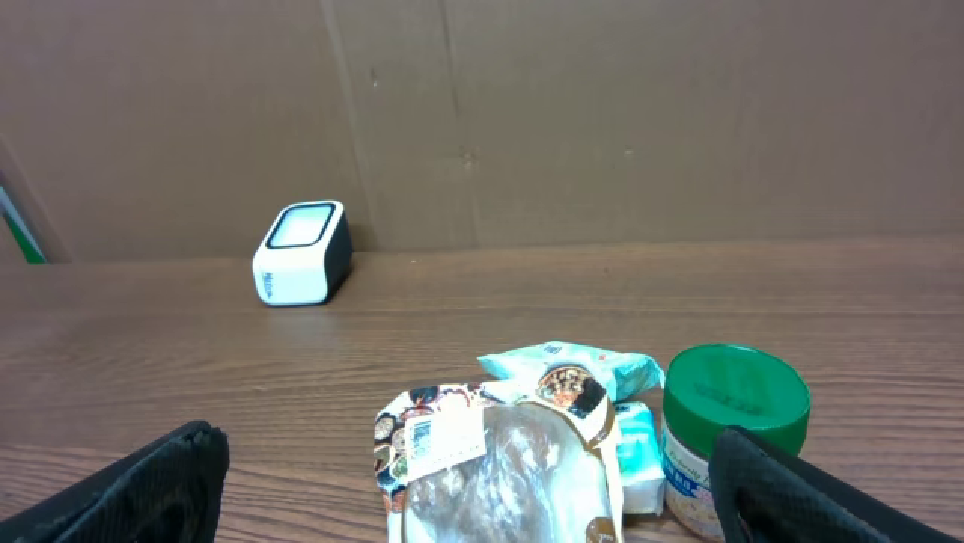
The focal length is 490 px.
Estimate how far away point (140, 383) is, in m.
0.467
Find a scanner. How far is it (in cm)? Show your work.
Pixel: (303, 251)
Edges: (253, 256), (353, 251)
Apparent size = √((353 − 253)² + (256 − 251)²) = 100 px
True size ≈ 11.9 cm
Depth = focal length × true size ÷ apparent size = 490 × 11.9 ÷ 100 = 58.3 cm
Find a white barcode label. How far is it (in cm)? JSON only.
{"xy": [440, 439], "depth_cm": 27.7}
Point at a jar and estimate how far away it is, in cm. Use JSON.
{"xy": [735, 386], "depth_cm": 24.2}
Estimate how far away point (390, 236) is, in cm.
68.8
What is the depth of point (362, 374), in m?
0.435
